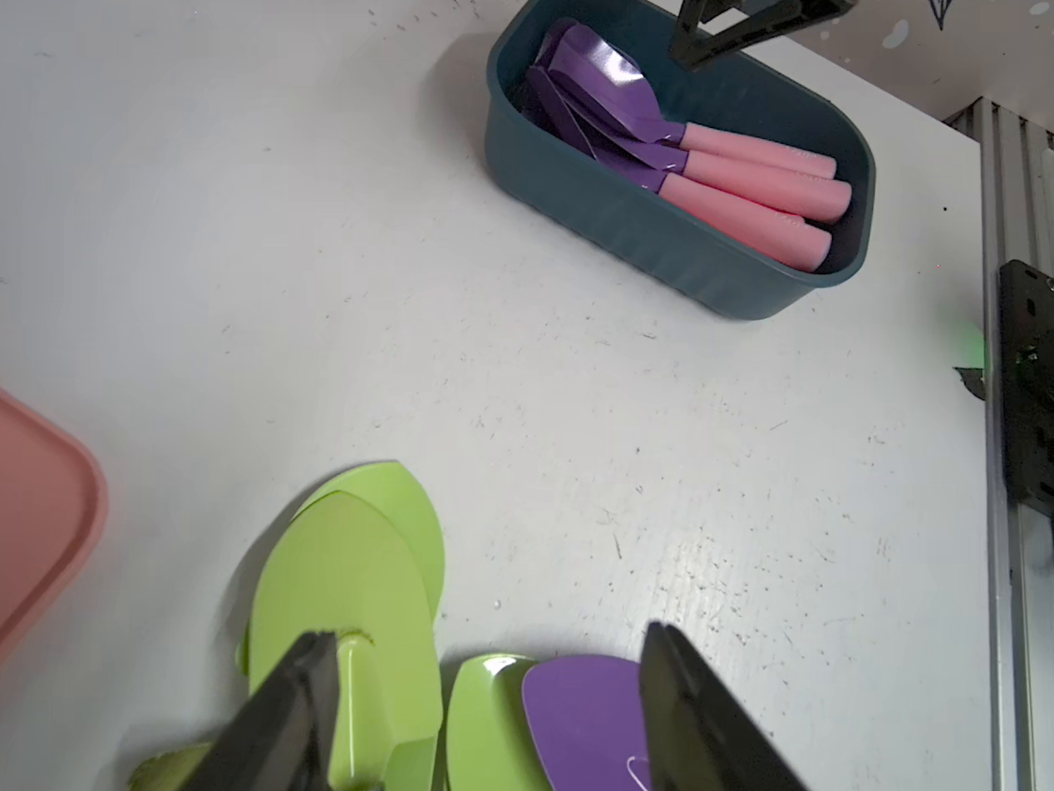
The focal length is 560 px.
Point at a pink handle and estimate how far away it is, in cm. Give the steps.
Location: (792, 242)
Endpoints: (663, 184), (825, 256)
Apparent span = sqrt((825 - 663)^2 + (256 - 184)^2) = 177 px
Actual span ≈ 10.5 cm
Distance from the camera = focal length * actual span / apparent span = 560 * 10.5 / 177 = 33.2 cm
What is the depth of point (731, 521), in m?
0.299
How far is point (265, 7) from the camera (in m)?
0.401
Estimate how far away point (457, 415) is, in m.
0.293
